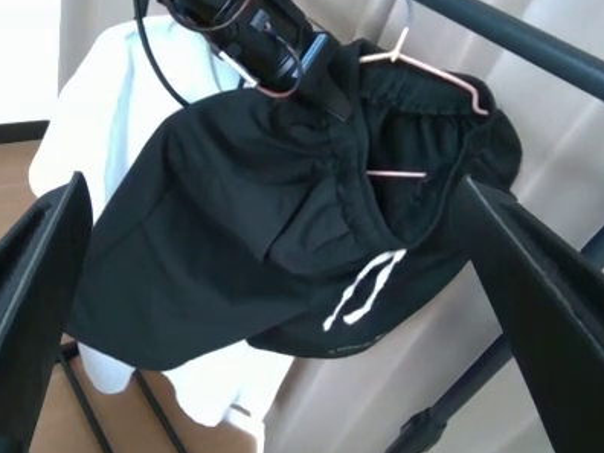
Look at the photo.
What's the distance to pixel (325, 170) from the camera position, in cm? Roughly is fine. 50cm
What is the distance between the camera and pixel (581, 136), in cm? Roughly is fine. 65cm
In three-dimensional space, how far apart are pixel (55, 270) and pixel (2, 51), in cm? Roughly is fine. 178cm
i need the depth for pixel (14, 257)
In cm, please. Roughly is fine. 11cm
Between pixel (581, 136) and pixel (453, 96), what's the distance, in cm? Roughly is fine. 24cm
Does the camera see pixel (2, 51) at a greater distance than pixel (404, 353)? Return a boolean. true
